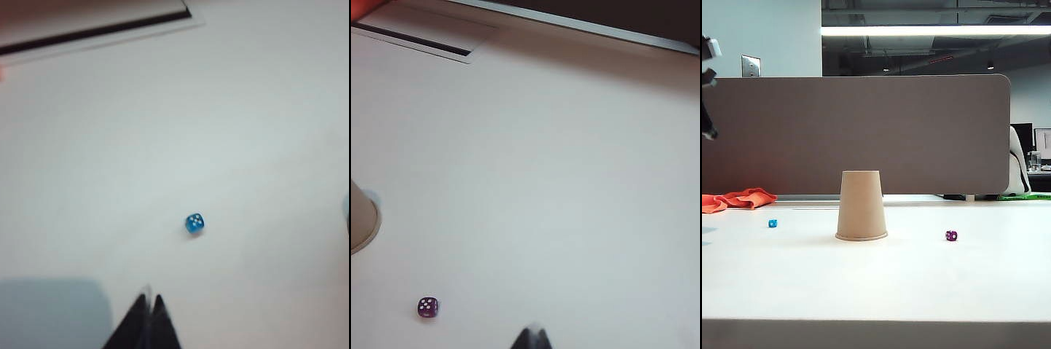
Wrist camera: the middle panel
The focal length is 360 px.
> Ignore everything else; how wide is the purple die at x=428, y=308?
16 mm
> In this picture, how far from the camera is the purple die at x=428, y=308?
276 mm
